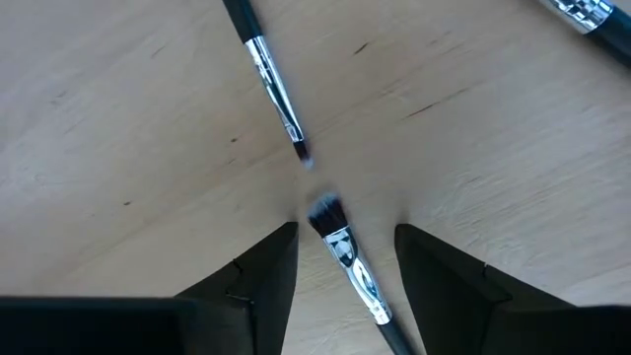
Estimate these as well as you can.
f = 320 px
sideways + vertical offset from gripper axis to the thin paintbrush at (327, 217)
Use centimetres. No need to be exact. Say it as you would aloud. One centimetre left, one centimetre up
